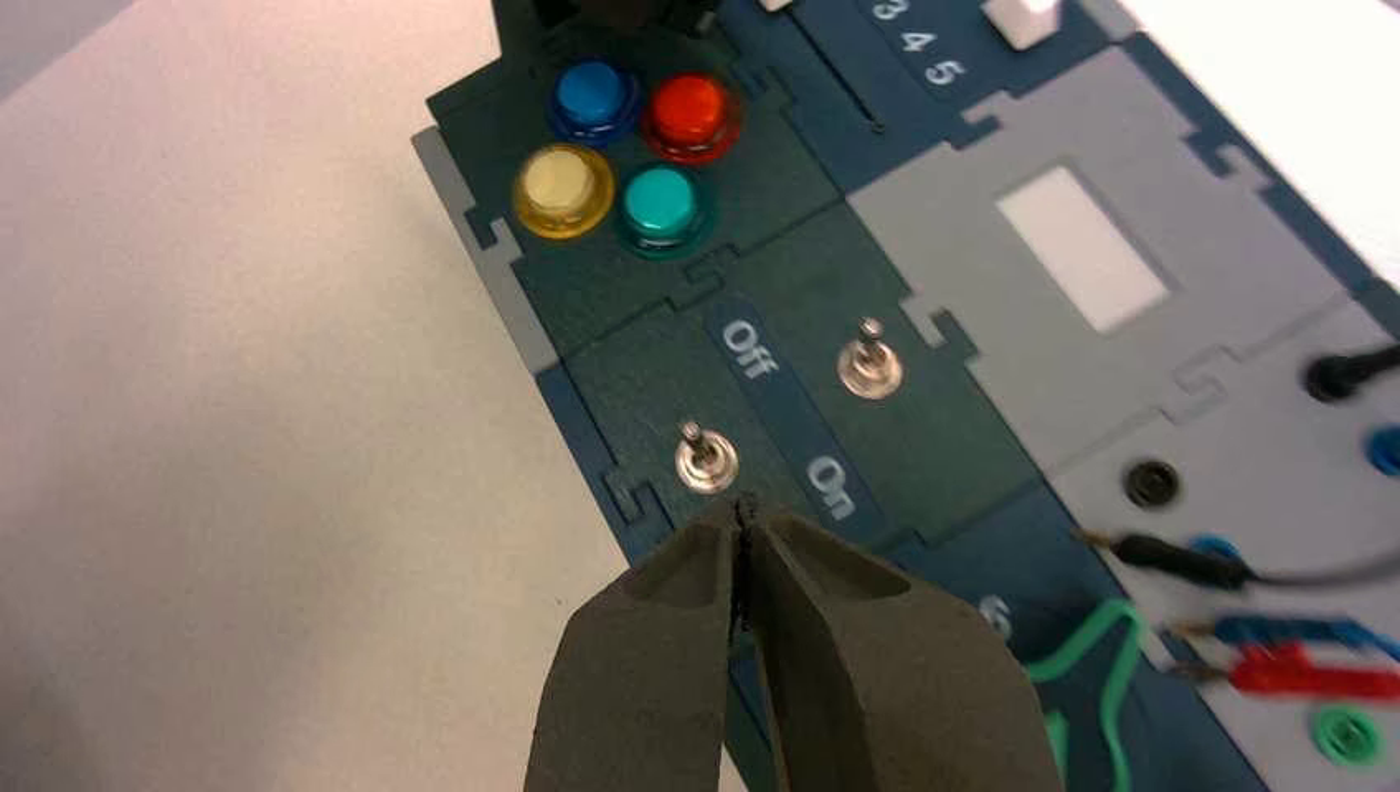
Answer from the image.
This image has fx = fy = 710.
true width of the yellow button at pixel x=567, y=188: 30 mm
